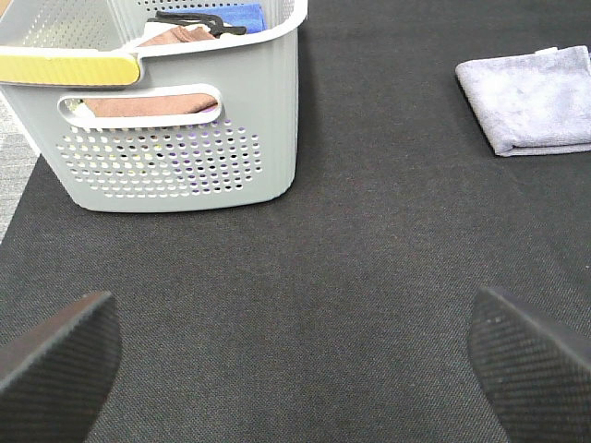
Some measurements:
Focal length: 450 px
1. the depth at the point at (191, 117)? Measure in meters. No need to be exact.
approx. 0.35 meters
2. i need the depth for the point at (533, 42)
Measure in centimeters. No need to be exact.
approx. 60 centimeters
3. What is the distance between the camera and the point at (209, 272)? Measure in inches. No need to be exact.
approx. 16 inches
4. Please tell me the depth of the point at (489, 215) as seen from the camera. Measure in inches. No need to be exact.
approx. 17 inches
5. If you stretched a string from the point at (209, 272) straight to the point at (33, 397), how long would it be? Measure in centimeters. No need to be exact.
approx. 33 centimeters
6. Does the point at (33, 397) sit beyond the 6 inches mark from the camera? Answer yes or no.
no
